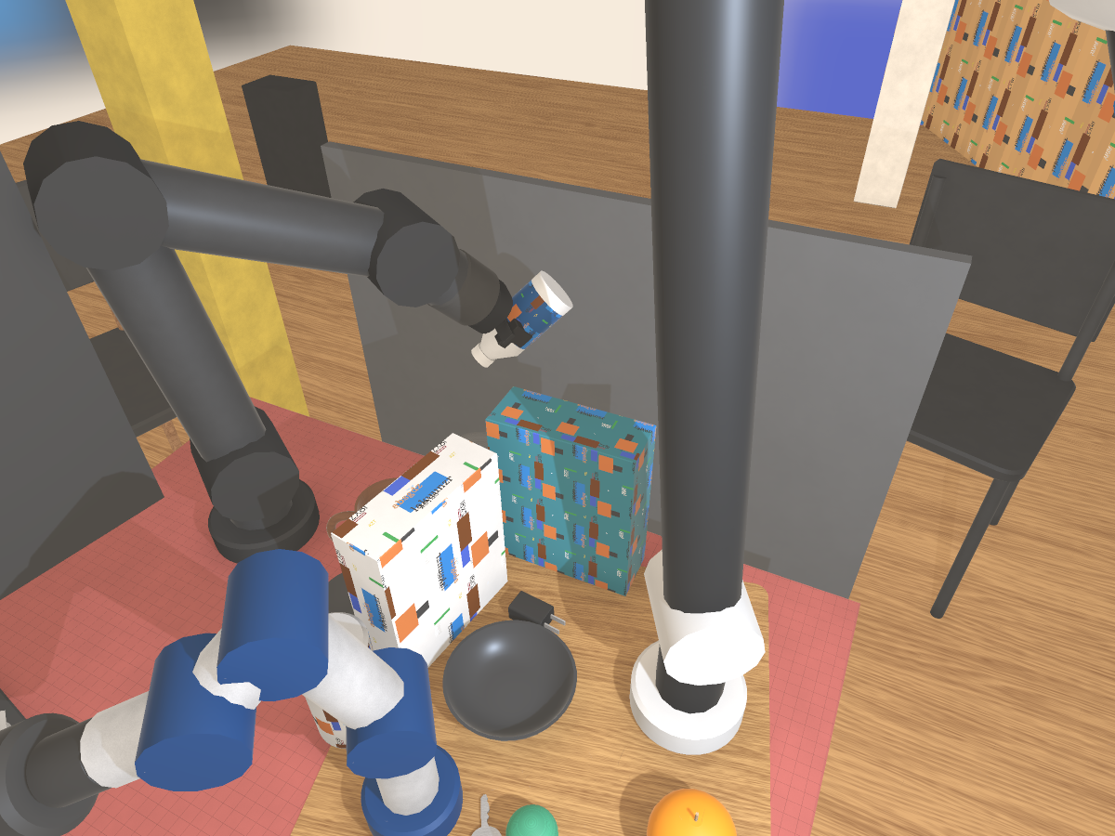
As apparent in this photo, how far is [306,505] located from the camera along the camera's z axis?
895mm

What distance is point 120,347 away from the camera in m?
1.82

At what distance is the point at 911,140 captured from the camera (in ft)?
10.73

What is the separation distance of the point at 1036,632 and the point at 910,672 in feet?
1.09

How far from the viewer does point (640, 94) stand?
15.858 ft

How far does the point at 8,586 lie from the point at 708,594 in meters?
0.61

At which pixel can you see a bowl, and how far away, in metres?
(509, 680), 0.748 metres

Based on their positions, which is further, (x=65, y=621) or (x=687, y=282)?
(x=65, y=621)

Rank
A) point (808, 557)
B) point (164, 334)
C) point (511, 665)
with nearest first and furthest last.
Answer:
point (164, 334), point (511, 665), point (808, 557)

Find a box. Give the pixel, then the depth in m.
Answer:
(573, 487), 0.761 m

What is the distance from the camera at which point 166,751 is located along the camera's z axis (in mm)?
431

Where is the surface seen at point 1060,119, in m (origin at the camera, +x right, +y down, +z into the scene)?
(2.133, -1.267, 3.236)

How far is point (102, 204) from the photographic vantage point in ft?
1.95

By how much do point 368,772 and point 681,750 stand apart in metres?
0.29

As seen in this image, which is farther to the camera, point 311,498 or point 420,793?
point 311,498

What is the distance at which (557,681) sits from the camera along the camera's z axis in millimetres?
739

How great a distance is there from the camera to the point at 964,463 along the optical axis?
1.50m

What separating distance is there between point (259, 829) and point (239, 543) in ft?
1.01

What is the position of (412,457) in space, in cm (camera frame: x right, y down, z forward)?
(-19.3, 5.2, 101.1)
